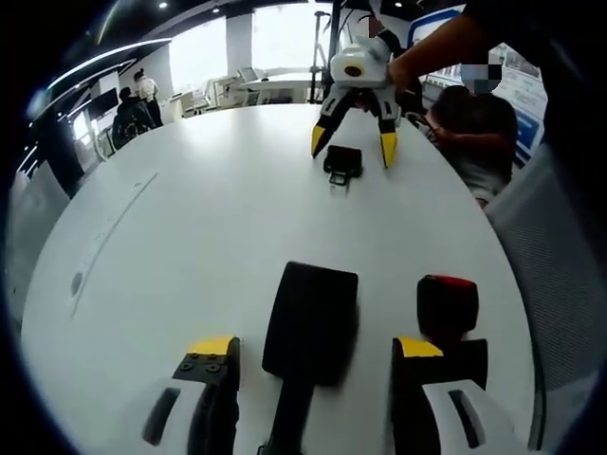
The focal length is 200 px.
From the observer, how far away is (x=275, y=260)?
0.177m

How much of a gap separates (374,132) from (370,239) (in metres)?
0.331

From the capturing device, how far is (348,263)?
0.586ft

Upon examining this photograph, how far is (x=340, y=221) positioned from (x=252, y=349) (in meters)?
0.149

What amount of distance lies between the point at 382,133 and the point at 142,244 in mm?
352

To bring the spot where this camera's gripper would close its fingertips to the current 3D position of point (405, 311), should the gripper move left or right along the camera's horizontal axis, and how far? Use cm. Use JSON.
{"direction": "right", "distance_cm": 7.5}

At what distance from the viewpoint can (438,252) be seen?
0.190 m

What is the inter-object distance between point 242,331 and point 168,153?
1.418ft

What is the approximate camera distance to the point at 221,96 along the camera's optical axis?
2.942m

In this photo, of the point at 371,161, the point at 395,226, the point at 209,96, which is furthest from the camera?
the point at 209,96

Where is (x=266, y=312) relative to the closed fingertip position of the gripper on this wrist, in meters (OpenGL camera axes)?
(-0.039, 0.004, -0.032)

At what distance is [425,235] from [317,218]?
125 mm

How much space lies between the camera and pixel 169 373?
0.103m

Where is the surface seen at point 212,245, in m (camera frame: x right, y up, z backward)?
(-0.100, -0.003, -0.184)

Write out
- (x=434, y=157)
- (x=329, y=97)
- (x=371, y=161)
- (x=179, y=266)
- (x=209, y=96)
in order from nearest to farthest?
1. (x=179, y=266)
2. (x=329, y=97)
3. (x=371, y=161)
4. (x=434, y=157)
5. (x=209, y=96)

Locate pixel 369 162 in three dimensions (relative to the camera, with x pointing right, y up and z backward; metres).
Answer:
(0.091, 0.128, -0.296)

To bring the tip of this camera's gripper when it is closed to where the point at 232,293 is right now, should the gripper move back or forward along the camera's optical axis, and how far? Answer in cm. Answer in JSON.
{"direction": "forward", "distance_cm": 3.9}

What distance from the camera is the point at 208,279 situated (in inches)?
6.33

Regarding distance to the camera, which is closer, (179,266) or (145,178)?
(179,266)

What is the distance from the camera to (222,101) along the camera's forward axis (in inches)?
118.87

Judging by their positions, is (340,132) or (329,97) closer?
(329,97)

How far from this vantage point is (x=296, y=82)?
1.421 metres

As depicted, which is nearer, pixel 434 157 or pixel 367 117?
pixel 434 157

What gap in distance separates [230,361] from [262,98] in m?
2.322

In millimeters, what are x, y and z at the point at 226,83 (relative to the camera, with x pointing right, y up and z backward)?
(-1701, 3124, -2761)

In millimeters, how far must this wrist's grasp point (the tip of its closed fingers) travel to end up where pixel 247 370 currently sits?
60

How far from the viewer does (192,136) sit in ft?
1.256
